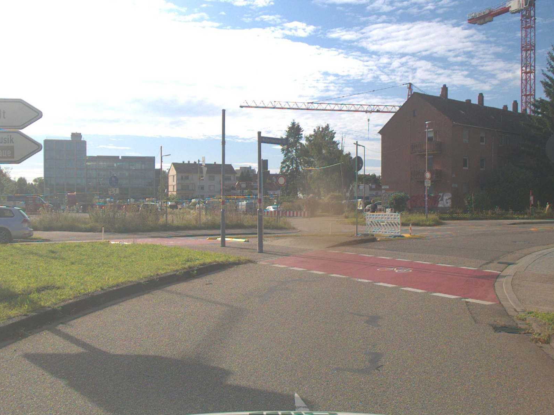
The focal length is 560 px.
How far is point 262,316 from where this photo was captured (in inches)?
301

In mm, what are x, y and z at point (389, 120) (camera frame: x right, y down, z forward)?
(13062, -9646, 65017)

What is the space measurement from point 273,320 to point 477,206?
52520 mm

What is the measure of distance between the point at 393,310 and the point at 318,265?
5705 millimetres

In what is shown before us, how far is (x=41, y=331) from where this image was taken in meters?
6.62

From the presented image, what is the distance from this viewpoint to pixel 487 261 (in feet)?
51.1

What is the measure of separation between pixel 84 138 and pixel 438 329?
6271mm

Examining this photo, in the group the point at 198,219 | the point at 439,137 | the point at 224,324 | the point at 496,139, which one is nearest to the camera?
the point at 224,324

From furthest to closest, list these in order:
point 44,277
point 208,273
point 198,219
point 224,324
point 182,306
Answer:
1. point 198,219
2. point 208,273
3. point 44,277
4. point 182,306
5. point 224,324

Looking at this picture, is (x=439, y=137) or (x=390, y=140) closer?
(x=439, y=137)

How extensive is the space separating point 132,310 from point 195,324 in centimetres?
141

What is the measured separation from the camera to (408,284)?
433 inches

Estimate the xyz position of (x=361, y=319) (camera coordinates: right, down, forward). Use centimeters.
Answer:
(115, 145, 767)

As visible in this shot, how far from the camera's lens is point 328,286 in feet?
34.4

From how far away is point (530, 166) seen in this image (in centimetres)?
6225

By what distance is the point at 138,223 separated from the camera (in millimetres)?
29194

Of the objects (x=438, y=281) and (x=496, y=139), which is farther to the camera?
(x=496, y=139)

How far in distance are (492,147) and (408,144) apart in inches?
386

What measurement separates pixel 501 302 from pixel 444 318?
1.86 metres

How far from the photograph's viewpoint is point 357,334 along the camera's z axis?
22.1 feet

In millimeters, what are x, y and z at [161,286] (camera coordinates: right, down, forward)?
(-2114, 1389, 10231)

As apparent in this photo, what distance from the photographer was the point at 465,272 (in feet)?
42.7

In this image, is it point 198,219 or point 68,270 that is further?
point 198,219
